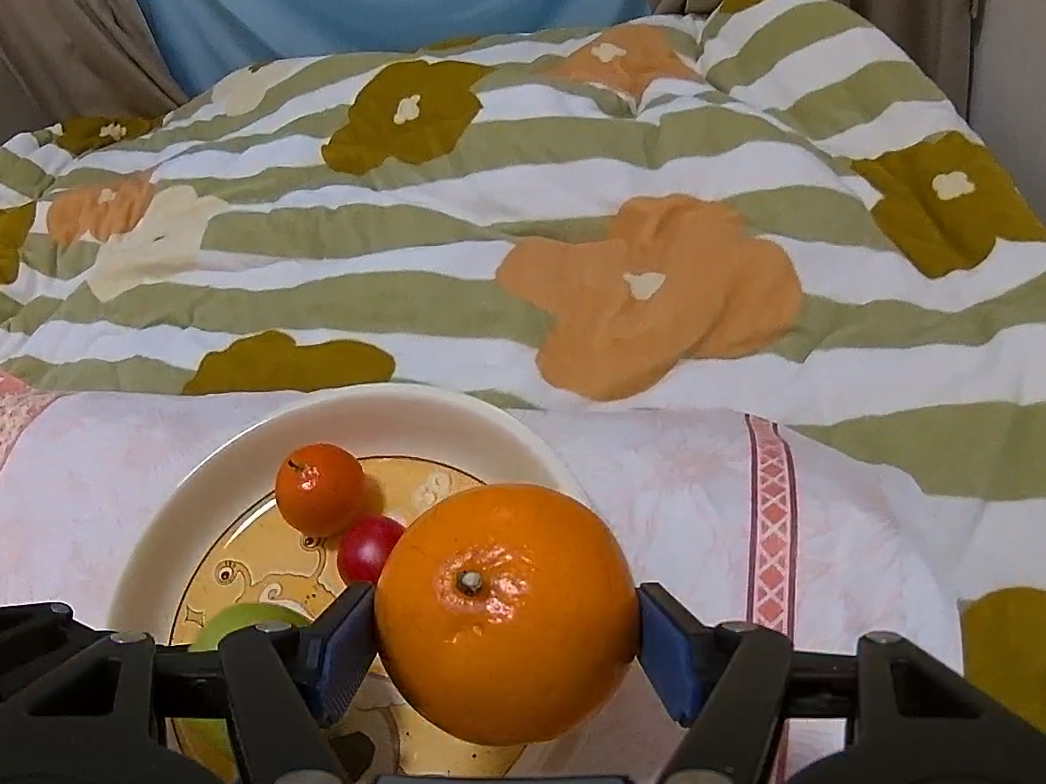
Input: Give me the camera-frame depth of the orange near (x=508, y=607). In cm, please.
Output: ~11.3 centimeters
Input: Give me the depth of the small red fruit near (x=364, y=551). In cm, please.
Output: ~23.3 centimeters
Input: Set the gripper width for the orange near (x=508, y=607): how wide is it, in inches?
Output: ~2.0 inches
